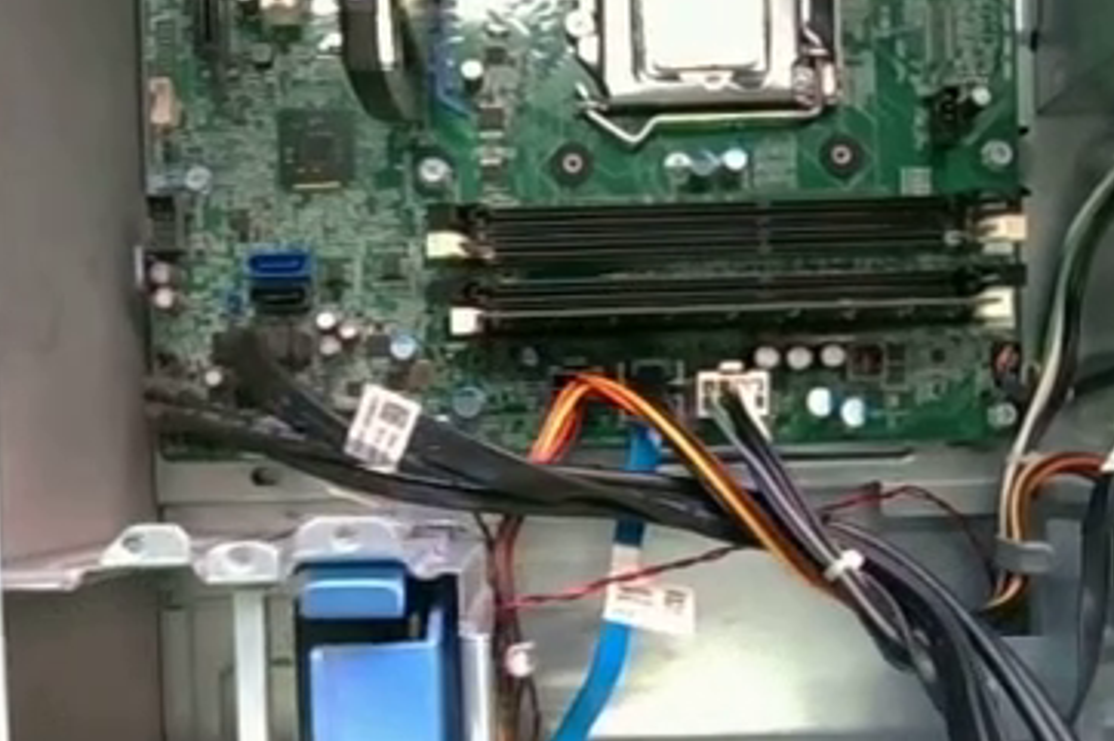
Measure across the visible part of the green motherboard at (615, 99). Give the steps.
Physical size ≈ 24.1 cm
Opposite edges: (149, 99), (1017, 99)
Apparent size = 1017 - 149 = 868 px
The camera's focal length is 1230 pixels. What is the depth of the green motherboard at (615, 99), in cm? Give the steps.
Depth = focal length · physical size / apparent size = 1230 · 24.1 / 868 = 34.2 cm
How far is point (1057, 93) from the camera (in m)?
0.333
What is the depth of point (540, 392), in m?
0.341
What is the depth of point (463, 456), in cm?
27.5
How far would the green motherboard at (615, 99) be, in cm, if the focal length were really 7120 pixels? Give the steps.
Depth = focal length · physical size / apparent size = 7120 · 24.1 / 868 = 197.7 cm
